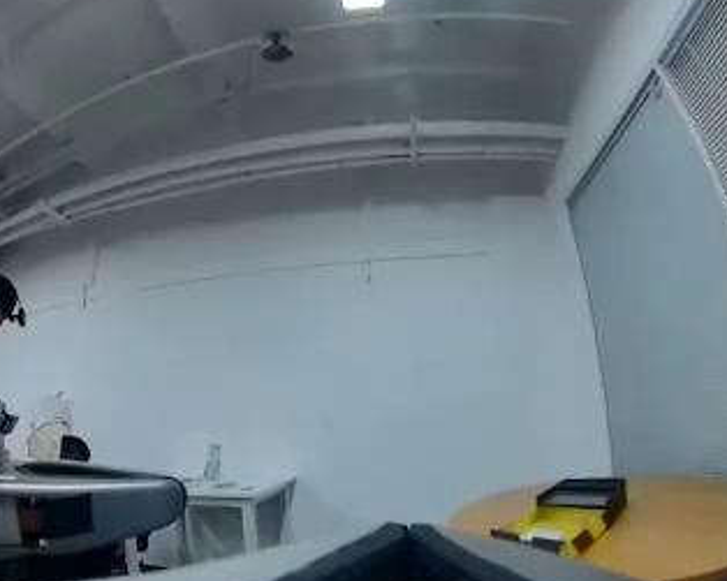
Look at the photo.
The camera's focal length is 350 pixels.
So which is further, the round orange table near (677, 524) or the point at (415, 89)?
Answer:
The point at (415, 89).
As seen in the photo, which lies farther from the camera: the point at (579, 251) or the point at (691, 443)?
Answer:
The point at (579, 251).
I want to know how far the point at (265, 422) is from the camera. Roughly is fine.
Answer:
2.1 metres.
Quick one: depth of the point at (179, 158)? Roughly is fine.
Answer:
2.4 metres.
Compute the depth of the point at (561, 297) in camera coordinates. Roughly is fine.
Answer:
2.2 metres.
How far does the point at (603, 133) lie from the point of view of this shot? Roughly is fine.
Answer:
1.6 metres.
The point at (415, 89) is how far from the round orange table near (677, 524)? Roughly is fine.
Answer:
2.9 metres.
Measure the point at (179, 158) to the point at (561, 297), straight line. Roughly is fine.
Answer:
2.8 metres.
